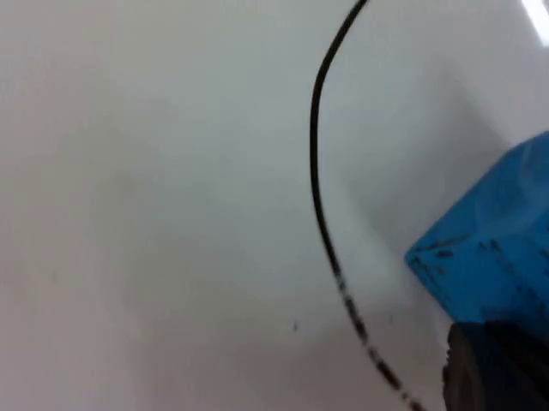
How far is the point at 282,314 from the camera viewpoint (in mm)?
137

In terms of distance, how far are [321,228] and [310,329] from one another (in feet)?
0.089

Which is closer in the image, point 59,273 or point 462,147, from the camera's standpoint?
point 59,273

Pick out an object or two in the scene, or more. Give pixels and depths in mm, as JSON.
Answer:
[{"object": "blue cube", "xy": [490, 265], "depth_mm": 111}]

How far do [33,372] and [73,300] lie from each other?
18 mm

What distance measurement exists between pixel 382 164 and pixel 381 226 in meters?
0.018

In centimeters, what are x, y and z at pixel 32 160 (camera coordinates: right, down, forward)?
(-6.0, -1.3, 13.1)

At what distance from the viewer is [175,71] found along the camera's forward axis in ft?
0.466

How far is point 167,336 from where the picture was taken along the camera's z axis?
131 millimetres

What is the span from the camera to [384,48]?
15.7cm

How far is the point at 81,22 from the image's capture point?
13.9cm

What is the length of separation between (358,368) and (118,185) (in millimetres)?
78

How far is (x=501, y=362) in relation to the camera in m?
0.097

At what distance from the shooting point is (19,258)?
12.7 centimetres

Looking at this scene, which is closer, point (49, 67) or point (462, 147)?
point (49, 67)

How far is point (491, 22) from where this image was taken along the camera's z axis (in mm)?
166

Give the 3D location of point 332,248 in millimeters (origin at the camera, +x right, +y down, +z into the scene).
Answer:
(15, 9, 143)
